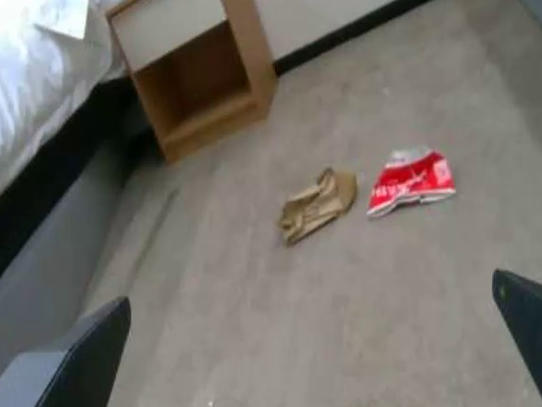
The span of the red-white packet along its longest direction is 15 centimetres.
